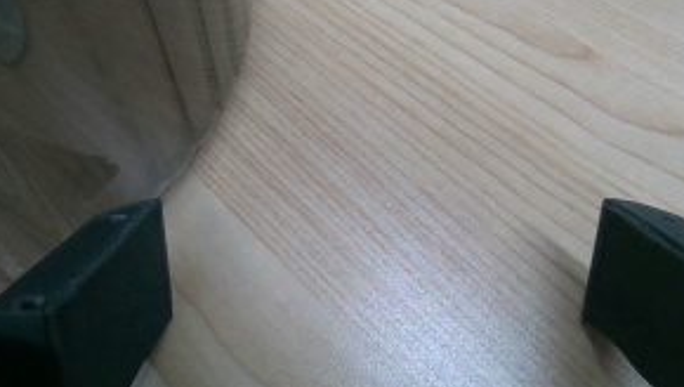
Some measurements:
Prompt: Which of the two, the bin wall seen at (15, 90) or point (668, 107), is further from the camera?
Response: That would be point (668, 107).

